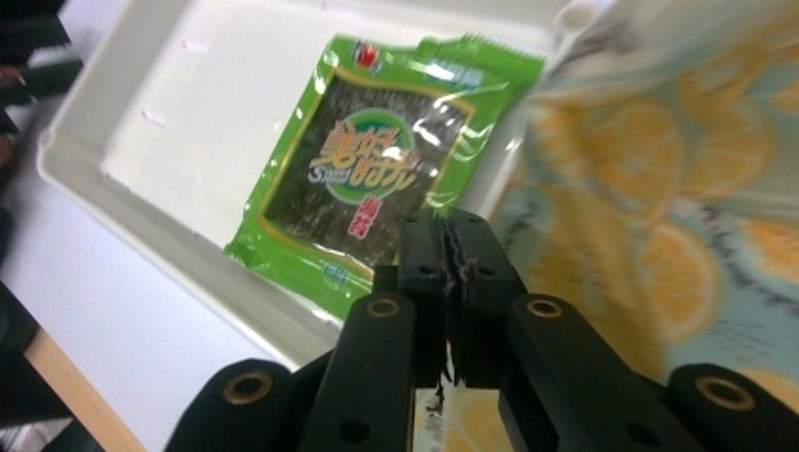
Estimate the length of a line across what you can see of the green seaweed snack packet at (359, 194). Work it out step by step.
True size: about 14.7 cm
Edges: (305, 294), (443, 41)
Size in the image = sqrt((443 - 305)^2 + (294 - 41)^2) = 288 px
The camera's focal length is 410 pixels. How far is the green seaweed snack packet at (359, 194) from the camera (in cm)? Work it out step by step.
Distance from the camera = focal length * true size / size in the image = 410 * 14.7 / 288 = 20.9 cm
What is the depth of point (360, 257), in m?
0.201
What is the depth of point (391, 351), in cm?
6.2
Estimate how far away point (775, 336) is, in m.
0.145
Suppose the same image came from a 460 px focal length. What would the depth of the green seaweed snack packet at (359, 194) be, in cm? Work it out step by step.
Distance from the camera = focal length * true size / size in the image = 460 * 14.7 / 288 = 23.5 cm
